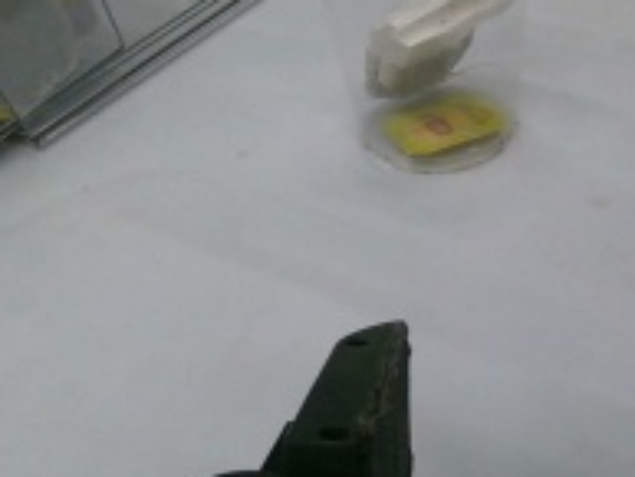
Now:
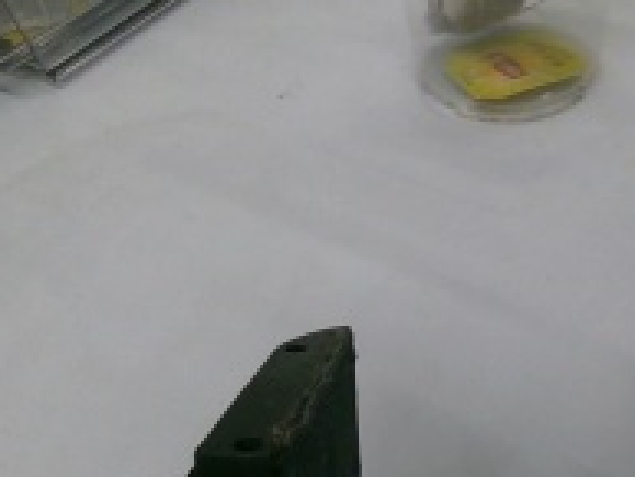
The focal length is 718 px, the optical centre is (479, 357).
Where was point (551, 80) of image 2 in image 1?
[474, 136]
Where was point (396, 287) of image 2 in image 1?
[339, 317]
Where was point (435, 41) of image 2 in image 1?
[375, 104]
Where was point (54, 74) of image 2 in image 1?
[37, 139]
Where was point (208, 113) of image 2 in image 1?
[176, 171]
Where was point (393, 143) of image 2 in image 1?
[338, 193]
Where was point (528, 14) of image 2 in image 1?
[455, 79]
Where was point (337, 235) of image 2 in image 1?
[289, 274]
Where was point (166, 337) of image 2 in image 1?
[140, 365]
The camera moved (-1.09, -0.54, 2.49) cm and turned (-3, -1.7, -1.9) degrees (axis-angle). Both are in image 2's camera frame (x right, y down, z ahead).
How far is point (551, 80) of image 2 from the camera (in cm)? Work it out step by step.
Match in image 1: (474, 136)
Lens distortion: small
Without the rotation = (474, 136) rotated by (3, 1.7, 1.9) degrees = (504, 94)
Shift in x = 504 - 551 = -47 px
Pixels from centre = 504 - 479 = 25 px
Depth = (focal length * move right - pixels from centre * move ahead) / shift = (718 * (-1.09) - 25 * 2.49) / (-47) = (-782.62 - 62.25) / (-47) = -844.87 / (-47) = 18.0 cm
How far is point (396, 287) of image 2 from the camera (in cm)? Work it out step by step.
Match in image 1: (339, 317)
Lens distortion: small
Without the rotation = (339, 317) rotated by (3, 1.7, 1.9) degrees = (362, 275)
Shift in x = 362 - 396 = -34 px
Pixels from centre = 362 - 479 = -117 px
Depth = (focal length * move right - pixels from centre * move ahead) / shift = (718 * (-1.09) - (-117) * 2.49) / (-34) = (-782.62 - (-291.33)) / (-34) = -491.29 / (-34) = 14.4 cm
